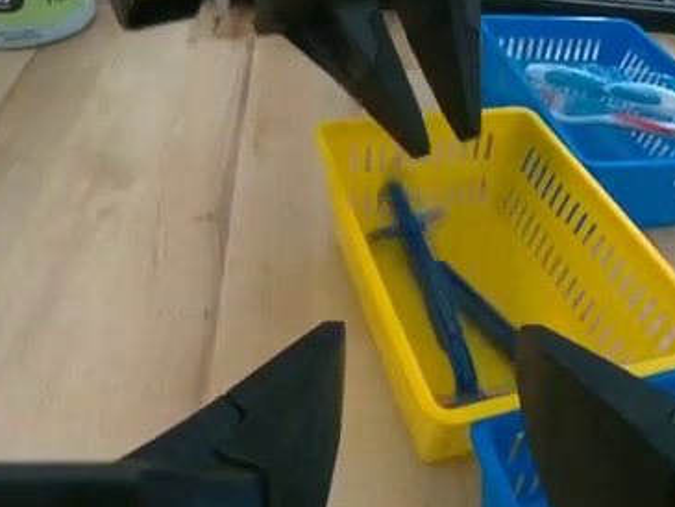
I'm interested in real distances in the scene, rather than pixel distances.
range point (x=590, y=4) to point (x=579, y=202) = 32.9 cm.
camera range to point (x=357, y=82) = 21.8 cm.
estimated depth of point (x=590, y=4) = 49.5 cm.
farther from camera (point (x=361, y=502) vs point (x=63, y=108)) = Point (x=63, y=108).
proximity winner point (x=579, y=202) vs point (x=191, y=80) = Point (x=579, y=202).
depth at point (x=331, y=356) = 9.0 cm.
measured distance point (x=191, y=80) to point (x=361, y=502) = 28.2 cm.
Euclidean point (x=331, y=356)–point (x=357, y=82) = 15.0 cm.
